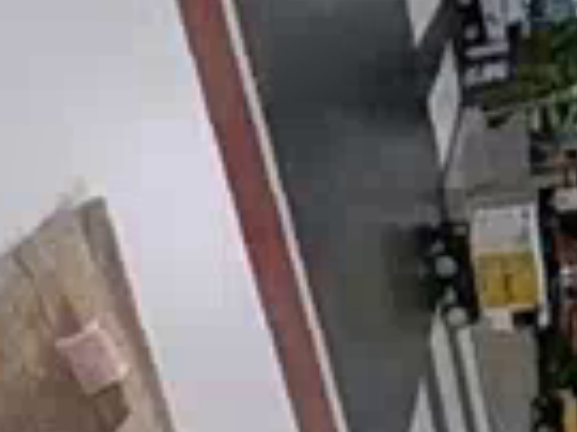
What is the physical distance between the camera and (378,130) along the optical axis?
16.884ft

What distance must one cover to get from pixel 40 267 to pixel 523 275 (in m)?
5.623

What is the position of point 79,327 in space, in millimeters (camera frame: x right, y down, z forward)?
(-95, 51, 422)

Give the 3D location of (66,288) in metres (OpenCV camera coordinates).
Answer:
(-0.101, 0.033, 0.420)

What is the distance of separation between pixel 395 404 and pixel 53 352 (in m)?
4.310

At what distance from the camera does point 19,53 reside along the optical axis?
42.1 centimetres

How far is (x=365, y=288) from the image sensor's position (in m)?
4.362

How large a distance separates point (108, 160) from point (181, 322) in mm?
110

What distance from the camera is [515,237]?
19.085ft

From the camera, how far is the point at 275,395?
66.4cm

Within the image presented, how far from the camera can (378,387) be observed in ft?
14.189

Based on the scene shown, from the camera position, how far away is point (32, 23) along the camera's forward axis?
1.425 ft

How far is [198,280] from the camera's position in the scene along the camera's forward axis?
57.2 cm

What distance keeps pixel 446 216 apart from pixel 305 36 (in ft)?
10.294

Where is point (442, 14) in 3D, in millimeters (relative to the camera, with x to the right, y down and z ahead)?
(1363, -1778, 8222)

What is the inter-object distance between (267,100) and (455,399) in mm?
3337

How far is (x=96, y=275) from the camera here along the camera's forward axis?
1.472 ft
